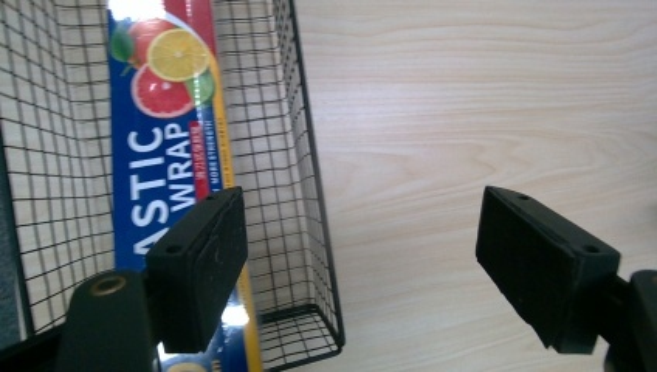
Distance, the plastic wrap box at [174, 140] to pixel [85, 236]? (Unit: centimeters) -> Around 13.2 cm, point to point.
Pixel [85, 236] is how far from the camera? (Unit: centimeters) -> Depth: 22.5 cm.
What's the distance to the plastic wrap box at [174, 140] from the camera position? (Unit: centimeters) -> I'd say 15.0 cm.
Checking: how far is pixel [592, 160] from my camera right now? (Unit: centimeters) -> Roughly 33.1 cm from the viewpoint.
